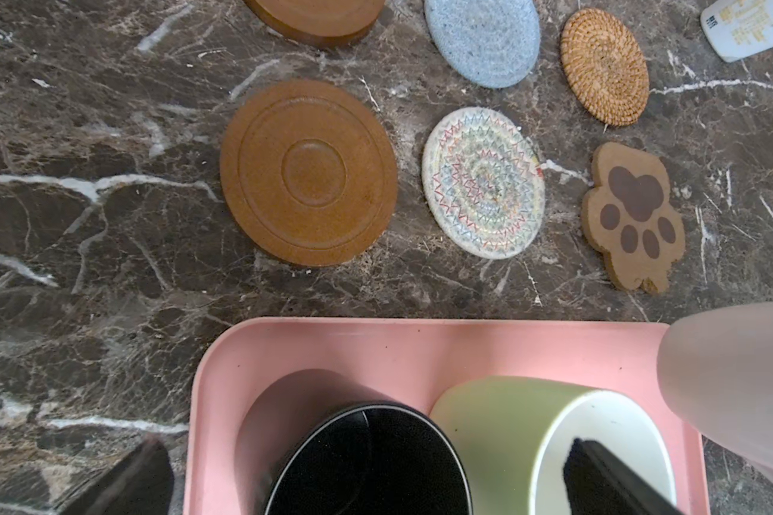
To place the black mug at the rattan coaster near (602, 58), which direction across the image would it travel, left or right? Answer: right
Judging by the image, which way, down or up, should the black mug go to reach the rattan coaster near (602, 58)? Answer: up
Compared with the black mug, is the brown paw-shaped coaster near (630, 219) further right or left in the photo? Answer: right
After a forward step of 8 in, would the gripper's fingertips sit beyond the rattan coaster near (602, 58)? (Y/N) Answer: N
If the black mug is the reference, is the brown paw-shaped coaster near (630, 219) closer to the camera or farther away? Answer: farther
